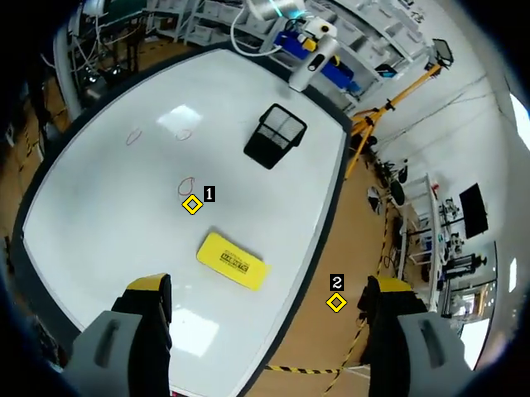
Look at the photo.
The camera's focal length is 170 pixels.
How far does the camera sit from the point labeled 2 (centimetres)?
Approximately 123.4 centimeters
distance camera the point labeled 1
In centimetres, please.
Approximately 26.9 centimeters
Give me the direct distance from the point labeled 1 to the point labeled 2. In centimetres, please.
Approximately 146.3 centimeters
